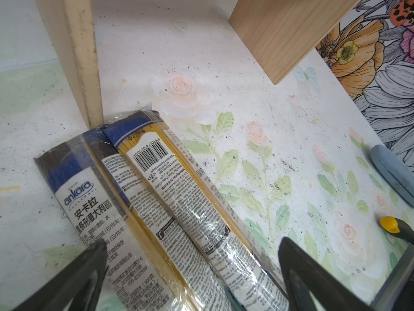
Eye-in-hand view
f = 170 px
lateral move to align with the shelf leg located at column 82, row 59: 7.3 centimeters left
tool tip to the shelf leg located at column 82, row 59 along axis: 7.0 centimeters
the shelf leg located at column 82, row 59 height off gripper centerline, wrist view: 8.6 centimeters up
